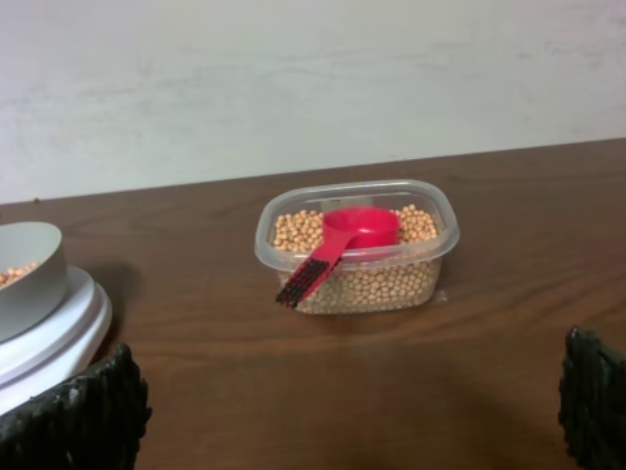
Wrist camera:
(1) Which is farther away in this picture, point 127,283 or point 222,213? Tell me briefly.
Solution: point 222,213
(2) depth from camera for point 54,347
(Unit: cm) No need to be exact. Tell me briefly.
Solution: 32 cm, roughly.
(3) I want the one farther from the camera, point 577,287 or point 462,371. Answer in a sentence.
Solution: My answer is point 577,287.
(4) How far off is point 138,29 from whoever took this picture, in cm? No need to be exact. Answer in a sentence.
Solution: Its depth is about 52 cm.
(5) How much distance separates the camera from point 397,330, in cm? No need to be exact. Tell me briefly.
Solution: Somewhere near 33 cm.
